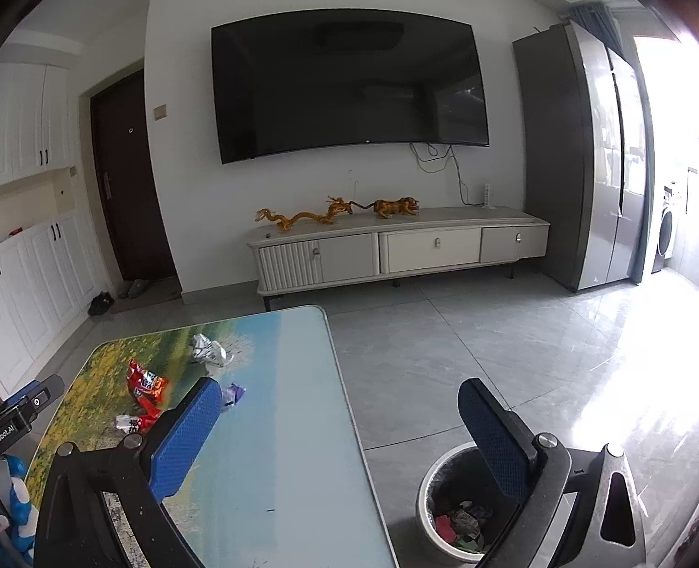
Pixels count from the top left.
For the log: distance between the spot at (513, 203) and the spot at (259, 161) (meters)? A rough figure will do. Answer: roughly 1.66 meters
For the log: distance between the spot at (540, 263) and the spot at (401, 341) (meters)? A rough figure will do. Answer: roughly 1.26 meters
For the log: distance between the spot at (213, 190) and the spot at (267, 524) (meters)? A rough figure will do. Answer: roughly 1.55 meters
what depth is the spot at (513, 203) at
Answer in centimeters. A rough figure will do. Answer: I'd estimate 171 centimeters.
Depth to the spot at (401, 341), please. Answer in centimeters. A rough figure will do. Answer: I'd say 114 centimeters.
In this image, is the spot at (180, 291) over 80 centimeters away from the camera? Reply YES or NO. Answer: YES
